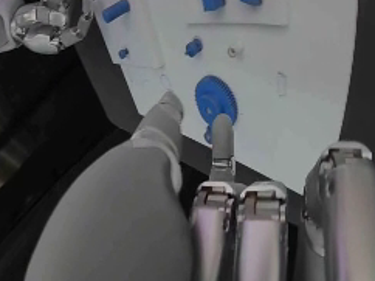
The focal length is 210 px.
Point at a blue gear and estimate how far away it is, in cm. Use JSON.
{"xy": [216, 95], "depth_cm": 23.0}
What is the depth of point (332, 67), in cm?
13.0
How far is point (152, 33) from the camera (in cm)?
26.0
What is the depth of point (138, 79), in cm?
35.5
